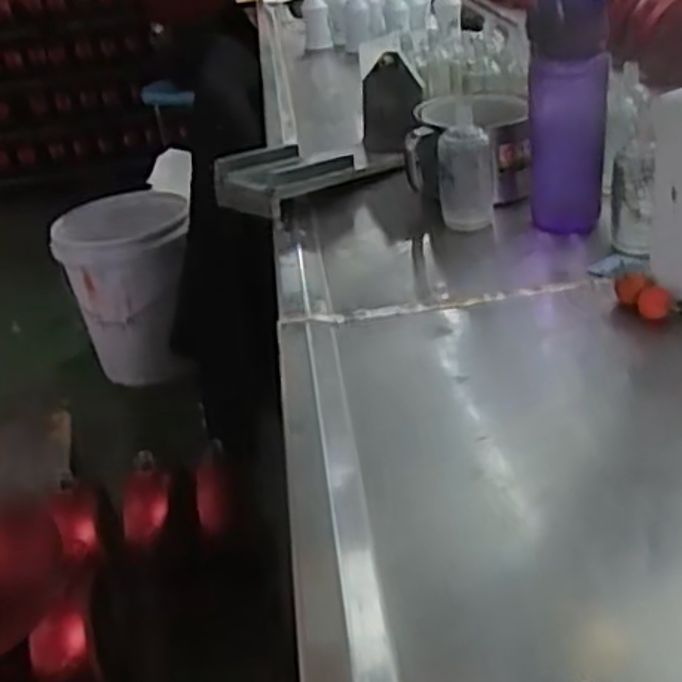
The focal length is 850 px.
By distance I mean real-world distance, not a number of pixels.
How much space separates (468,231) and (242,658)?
584mm

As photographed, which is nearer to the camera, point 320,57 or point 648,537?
point 648,537

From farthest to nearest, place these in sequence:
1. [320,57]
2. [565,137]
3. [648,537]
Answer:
[320,57], [565,137], [648,537]

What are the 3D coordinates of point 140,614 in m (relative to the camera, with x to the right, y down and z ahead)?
(-0.234, 0.320, 1.074)

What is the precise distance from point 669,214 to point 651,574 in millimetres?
304

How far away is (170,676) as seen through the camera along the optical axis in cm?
107.4

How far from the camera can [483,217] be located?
848 mm

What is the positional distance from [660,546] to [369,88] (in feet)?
2.078

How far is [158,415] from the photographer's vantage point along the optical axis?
1.990 metres

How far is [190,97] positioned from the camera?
2.567 m

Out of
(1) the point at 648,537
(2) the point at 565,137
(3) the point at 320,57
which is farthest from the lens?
(3) the point at 320,57

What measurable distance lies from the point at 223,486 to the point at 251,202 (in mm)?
339

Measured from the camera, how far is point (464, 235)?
0.861 m

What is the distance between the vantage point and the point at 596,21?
2.378 ft

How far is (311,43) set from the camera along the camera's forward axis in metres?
1.752

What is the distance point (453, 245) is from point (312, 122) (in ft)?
1.540

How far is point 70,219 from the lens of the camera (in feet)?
6.683

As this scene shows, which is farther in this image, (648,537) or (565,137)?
(565,137)

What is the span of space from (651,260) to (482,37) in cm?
63.7

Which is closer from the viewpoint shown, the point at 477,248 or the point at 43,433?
the point at 477,248

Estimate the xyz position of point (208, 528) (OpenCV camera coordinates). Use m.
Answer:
(-0.154, 0.218, 1.054)

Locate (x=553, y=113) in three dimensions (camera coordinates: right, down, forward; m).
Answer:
(0.212, -0.228, 0.821)

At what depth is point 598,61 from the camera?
0.762 meters
